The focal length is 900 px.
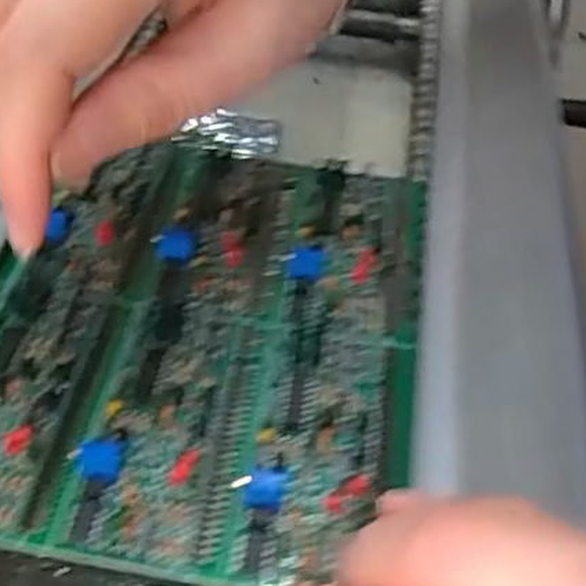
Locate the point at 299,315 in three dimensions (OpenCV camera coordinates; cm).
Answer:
(0.2, 0.7, 26.8)

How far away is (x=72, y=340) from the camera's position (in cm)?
25.3

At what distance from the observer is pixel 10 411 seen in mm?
234

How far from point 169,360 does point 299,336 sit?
38 millimetres

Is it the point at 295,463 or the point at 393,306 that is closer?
the point at 295,463

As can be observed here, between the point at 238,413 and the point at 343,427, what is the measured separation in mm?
28

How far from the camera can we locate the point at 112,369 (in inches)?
9.71

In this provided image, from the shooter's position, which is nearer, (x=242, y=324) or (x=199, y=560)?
(x=199, y=560)

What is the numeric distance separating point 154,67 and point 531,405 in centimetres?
13.1

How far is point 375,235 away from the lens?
0.979 feet

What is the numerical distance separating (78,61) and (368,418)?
0.398ft

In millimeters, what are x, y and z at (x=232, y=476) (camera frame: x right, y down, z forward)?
(-15, 46, 225)

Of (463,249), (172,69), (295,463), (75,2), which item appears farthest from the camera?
(463,249)

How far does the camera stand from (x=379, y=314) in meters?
0.274

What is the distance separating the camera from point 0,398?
235mm

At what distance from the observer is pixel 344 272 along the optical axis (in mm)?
284

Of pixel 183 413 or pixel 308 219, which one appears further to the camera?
pixel 308 219

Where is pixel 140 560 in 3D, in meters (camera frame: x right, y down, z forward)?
(-0.035, 0.062, 0.207)

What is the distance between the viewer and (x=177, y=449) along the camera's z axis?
0.230 m

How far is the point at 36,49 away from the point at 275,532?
121 mm

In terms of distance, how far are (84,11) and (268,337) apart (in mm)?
119

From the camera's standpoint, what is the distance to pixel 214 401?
242 millimetres

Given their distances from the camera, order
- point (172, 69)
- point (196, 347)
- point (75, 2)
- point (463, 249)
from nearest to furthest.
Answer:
point (75, 2), point (172, 69), point (196, 347), point (463, 249)
